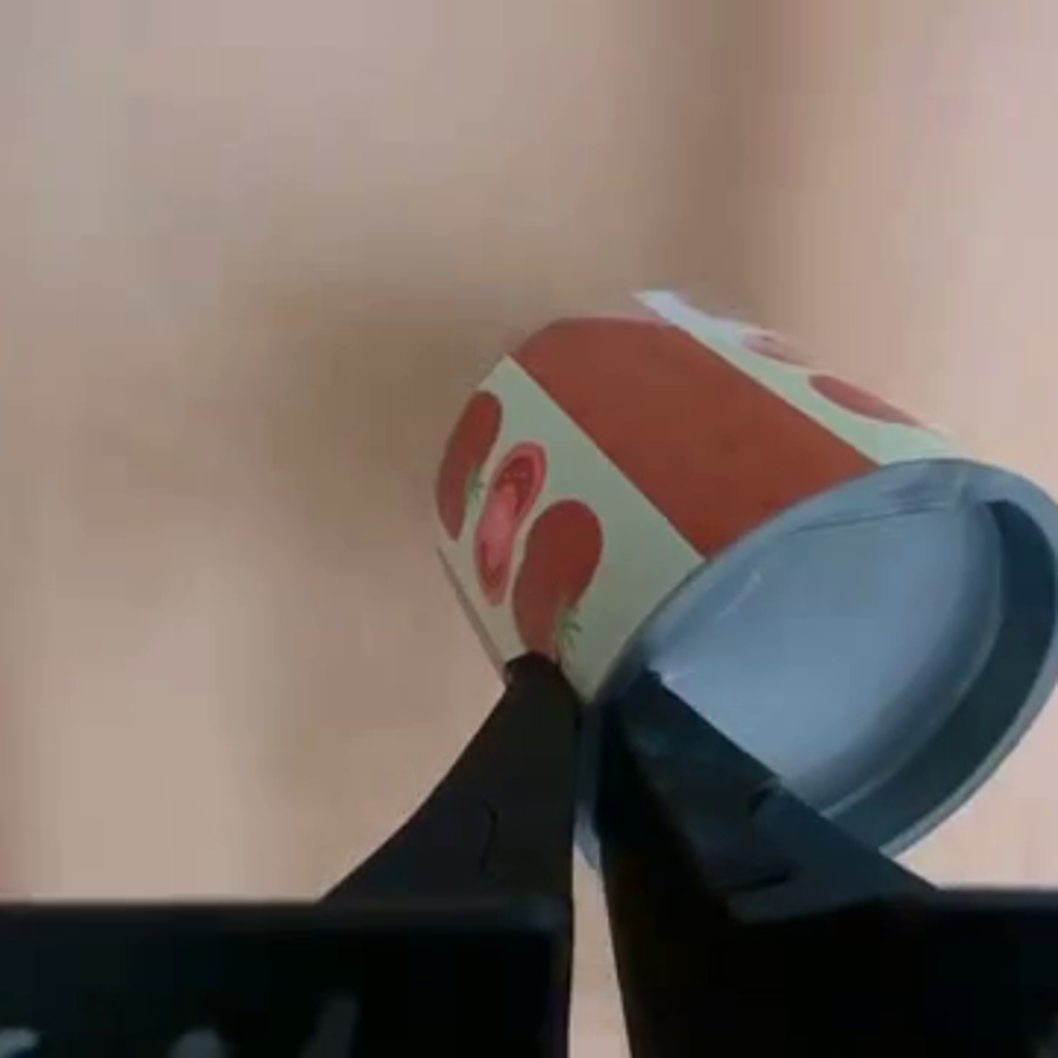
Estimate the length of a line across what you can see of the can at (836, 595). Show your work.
Actual span ≈ 8.9 cm
Opposite edges: (463, 414), (1045, 697)
Span in pixels = √((1045 − 463)² + (697 − 414)²) = 647 px
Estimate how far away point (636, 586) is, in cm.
9.7
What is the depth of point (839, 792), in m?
0.132
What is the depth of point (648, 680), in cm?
9.7
